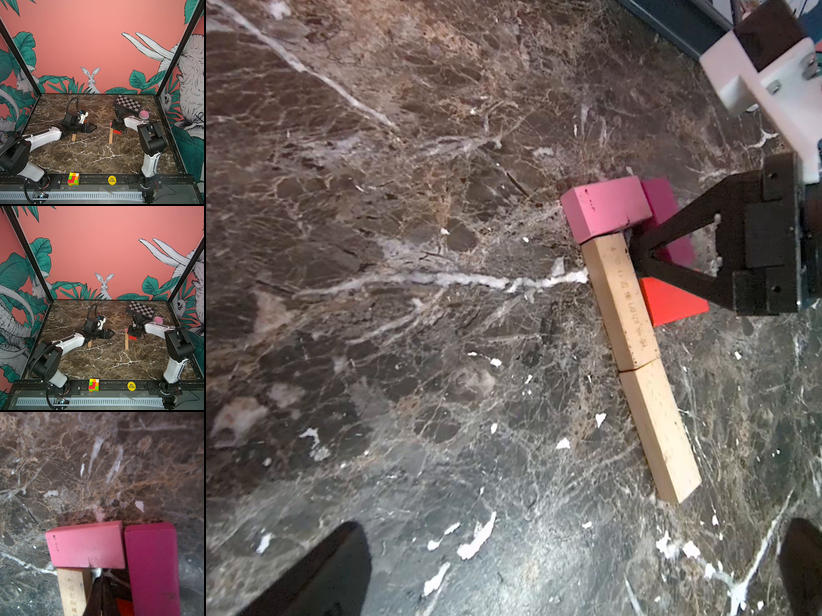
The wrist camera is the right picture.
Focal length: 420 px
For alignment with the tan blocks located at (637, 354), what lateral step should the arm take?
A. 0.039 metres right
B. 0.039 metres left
A. 0.039 metres right
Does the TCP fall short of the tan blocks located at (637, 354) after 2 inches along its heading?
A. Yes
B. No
A. Yes
